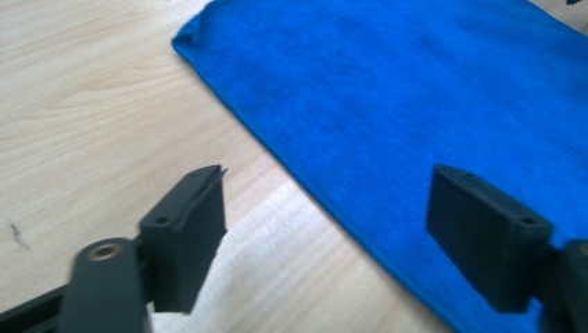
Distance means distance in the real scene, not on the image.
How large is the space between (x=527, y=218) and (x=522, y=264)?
0.42 inches

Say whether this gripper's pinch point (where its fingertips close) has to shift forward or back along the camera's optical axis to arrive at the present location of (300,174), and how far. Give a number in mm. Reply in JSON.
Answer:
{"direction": "forward", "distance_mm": 54}

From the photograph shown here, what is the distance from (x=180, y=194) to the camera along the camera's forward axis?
7.9cm

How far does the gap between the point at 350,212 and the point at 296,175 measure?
35 millimetres

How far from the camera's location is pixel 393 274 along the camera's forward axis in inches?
5.77

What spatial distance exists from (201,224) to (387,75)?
0.178 m

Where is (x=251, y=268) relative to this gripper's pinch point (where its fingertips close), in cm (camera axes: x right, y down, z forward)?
(-3.0, 4.1, 2.8)

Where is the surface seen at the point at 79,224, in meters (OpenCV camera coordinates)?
(-0.103, 0.027, 0.143)

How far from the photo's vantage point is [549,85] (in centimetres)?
22.7

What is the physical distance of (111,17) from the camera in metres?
0.213

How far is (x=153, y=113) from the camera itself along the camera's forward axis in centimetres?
17.8

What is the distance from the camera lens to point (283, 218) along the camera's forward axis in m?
0.155

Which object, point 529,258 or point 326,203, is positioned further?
point 326,203

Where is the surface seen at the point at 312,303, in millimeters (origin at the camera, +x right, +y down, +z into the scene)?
(8, 62, 137)

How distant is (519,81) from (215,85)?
0.730ft

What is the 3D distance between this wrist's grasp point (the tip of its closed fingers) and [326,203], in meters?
0.049

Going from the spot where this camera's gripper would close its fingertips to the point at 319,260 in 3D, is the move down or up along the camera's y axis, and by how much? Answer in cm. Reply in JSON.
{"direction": "down", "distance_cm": 3.8}

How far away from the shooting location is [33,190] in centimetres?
14.8

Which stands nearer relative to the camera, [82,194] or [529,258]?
[529,258]

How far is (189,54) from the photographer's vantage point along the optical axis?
19.8 cm

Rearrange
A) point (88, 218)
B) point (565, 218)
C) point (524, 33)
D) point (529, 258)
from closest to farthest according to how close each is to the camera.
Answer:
1. point (529, 258)
2. point (88, 218)
3. point (565, 218)
4. point (524, 33)

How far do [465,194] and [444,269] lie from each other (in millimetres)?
82

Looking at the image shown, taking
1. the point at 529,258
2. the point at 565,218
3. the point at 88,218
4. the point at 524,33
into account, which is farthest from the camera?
the point at 524,33

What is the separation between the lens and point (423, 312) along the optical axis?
0.140m

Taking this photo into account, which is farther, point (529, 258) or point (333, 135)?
point (333, 135)

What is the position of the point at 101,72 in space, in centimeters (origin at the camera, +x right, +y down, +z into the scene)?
(-12.1, -5.9, 18.8)

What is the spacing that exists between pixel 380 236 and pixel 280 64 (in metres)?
0.129
